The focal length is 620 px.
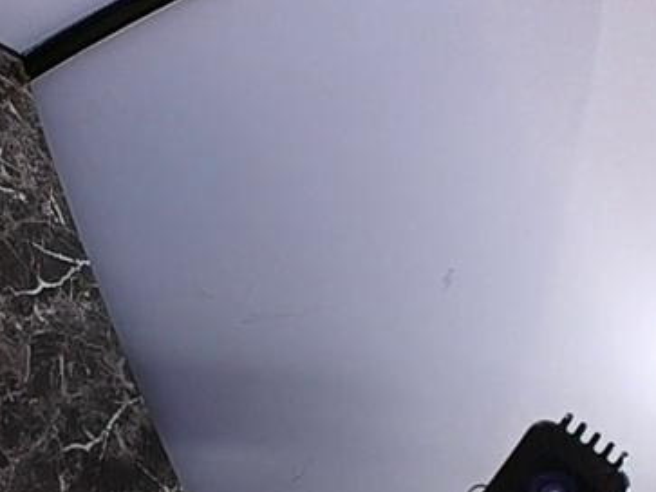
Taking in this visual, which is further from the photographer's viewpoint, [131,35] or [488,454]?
[131,35]

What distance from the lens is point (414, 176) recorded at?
0.76 m

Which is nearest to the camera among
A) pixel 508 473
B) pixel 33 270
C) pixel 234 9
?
pixel 508 473

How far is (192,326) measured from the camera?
78.3 centimetres

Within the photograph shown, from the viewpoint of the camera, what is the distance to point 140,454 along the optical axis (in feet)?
2.08

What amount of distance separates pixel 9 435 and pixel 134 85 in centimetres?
52.4

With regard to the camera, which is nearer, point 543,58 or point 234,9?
point 543,58

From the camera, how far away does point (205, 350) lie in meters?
0.78

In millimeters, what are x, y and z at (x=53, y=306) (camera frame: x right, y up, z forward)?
(-281, -59, 591)

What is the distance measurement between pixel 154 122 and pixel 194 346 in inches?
11.95

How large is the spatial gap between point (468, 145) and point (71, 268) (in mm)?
497

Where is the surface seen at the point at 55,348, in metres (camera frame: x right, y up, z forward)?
(-0.267, -0.097, 0.562)

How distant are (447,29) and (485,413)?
1.598 ft

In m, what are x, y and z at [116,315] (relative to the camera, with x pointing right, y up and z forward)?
(-0.283, -0.091, 0.794)

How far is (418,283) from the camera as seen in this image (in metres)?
0.76

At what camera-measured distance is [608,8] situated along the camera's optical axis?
2.428 feet

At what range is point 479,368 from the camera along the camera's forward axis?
0.74m

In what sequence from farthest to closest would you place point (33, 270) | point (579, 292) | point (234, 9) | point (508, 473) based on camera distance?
point (234, 9), point (579, 292), point (33, 270), point (508, 473)

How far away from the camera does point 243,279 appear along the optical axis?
77.9 cm

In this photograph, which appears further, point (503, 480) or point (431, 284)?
point (431, 284)

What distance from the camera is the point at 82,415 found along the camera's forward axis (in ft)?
1.83

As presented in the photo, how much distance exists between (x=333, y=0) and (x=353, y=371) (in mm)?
481

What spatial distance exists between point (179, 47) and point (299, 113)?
0.19m
